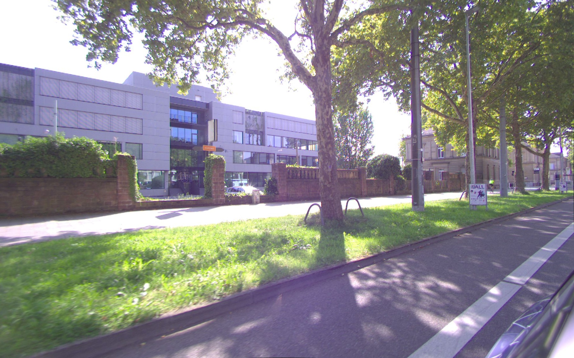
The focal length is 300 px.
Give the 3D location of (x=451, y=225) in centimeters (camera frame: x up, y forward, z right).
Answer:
(-133, 830, 470)

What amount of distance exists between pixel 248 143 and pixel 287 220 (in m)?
50.6

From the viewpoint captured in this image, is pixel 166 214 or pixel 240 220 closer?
pixel 240 220

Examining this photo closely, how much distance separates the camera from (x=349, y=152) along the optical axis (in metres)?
46.0

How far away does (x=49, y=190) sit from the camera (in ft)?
38.9

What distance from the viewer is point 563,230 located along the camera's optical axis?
827cm

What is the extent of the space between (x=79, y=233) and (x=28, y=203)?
5622 millimetres

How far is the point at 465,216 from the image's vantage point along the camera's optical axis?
9981 millimetres

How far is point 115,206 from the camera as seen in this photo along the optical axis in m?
13.3

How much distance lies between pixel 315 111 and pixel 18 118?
44885 millimetres

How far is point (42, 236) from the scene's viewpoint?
7.53 metres

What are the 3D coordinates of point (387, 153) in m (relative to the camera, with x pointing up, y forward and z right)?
(2.05, 28.69, 10.04)

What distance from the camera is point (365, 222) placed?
29.4ft

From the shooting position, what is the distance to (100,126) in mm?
42686

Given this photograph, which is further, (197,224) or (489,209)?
(489,209)

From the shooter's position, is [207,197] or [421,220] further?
[207,197]

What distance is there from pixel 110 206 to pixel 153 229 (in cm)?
629

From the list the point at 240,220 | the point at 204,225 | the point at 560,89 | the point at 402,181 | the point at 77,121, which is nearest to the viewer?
the point at 204,225

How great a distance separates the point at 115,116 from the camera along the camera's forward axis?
44.0 metres

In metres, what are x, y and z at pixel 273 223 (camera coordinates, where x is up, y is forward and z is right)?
(-1.38, 8.97, -0.30)

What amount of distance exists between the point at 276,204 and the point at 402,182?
18.3 m

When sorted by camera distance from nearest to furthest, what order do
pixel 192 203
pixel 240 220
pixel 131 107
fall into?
pixel 240 220
pixel 192 203
pixel 131 107

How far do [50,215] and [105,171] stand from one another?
8.89 ft
